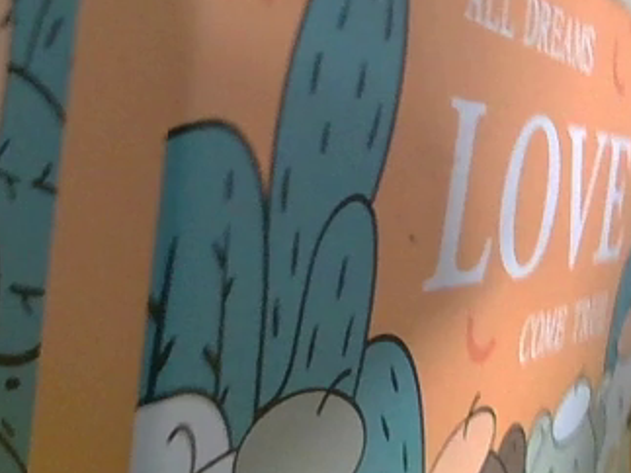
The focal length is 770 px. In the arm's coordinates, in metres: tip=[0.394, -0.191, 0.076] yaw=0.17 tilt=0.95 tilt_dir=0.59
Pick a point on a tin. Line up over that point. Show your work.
Tin: at (381, 178)
Going straight down, the gripper lands at: (255, 425)
Error right in the picture ≈ 0.000 m
Error up in the picture ≈ 0.032 m
Picture right, in the arm's axes = (cos(yaw), sin(yaw)) = (cos(0.17), sin(0.17)) = (0.986, 0.169)
Picture up, in the arm's axes = (-sin(yaw), cos(yaw)) = (-0.169, 0.986)
Move = error right × picture right + error up × picture up = 0.000 × (0.986, 0.169) + 0.032 × (-0.169, 0.986) = (-0.005, 0.032) m
New position = tip + move = (0.394, -0.191) + (-0.005, 0.032) = (0.389, -0.159) m
Distance to move = √((-0.005)² + 0.032²) = 0.032 m
Lined up to begin with (within 0.02 m)? 0.032 ≥ 0.02, so no
